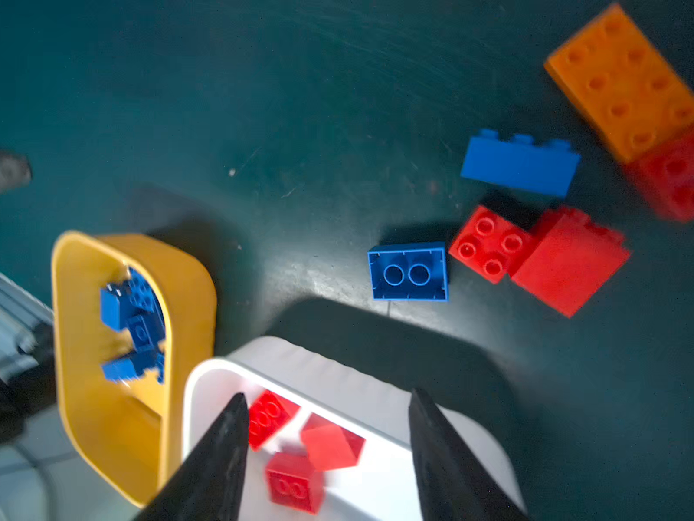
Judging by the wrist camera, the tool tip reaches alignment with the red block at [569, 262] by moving up.
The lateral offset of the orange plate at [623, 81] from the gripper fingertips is 0.146 m to the right.
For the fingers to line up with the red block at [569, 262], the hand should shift 0.124 m to the right.
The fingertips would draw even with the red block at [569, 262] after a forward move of 0.061 m.
